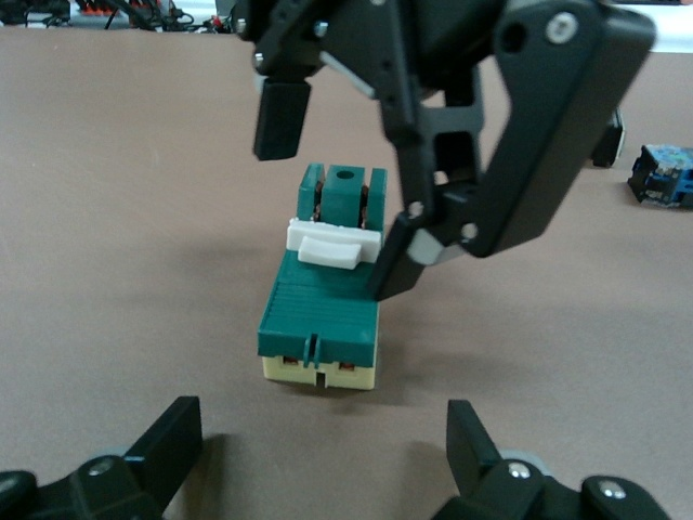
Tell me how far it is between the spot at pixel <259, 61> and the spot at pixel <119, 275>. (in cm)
Around 13.0 centimetres.
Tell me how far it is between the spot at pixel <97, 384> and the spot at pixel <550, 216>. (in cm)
Around 17.6 centimetres.
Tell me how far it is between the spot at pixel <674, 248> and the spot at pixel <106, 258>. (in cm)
Around 32.4 centimetres.
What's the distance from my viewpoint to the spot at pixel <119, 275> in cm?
It's roughly 21.5 centimetres from the lens.
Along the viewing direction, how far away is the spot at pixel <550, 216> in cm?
12.6 centimetres.
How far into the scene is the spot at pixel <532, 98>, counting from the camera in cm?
Close to 10.0 centimetres.
